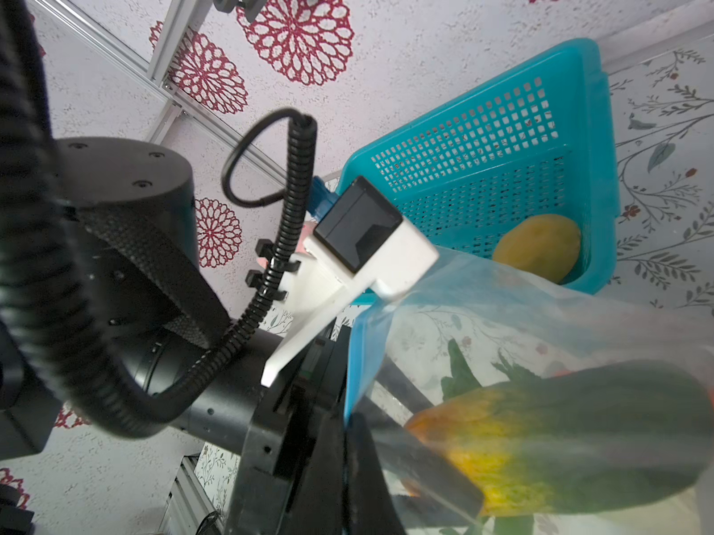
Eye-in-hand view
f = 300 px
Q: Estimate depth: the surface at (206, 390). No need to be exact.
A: About 13 centimeters
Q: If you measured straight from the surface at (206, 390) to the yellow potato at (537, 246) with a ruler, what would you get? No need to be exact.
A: About 30 centimeters
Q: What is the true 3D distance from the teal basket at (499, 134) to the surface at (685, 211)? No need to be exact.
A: About 20 centimeters
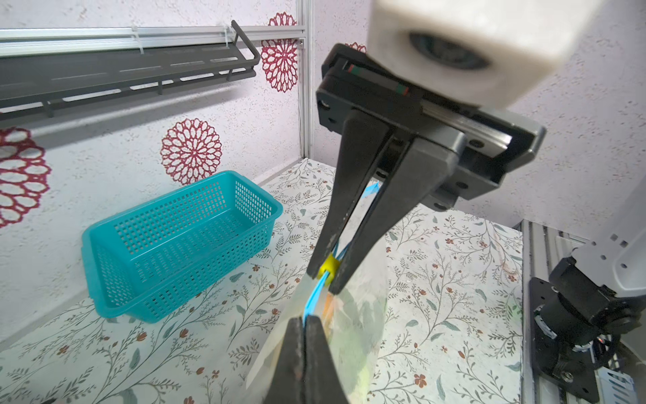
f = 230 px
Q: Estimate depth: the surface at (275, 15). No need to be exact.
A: About 67 centimeters
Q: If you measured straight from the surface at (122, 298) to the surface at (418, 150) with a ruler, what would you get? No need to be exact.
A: About 52 centimeters
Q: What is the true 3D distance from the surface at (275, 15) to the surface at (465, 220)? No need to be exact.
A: About 78 centimeters
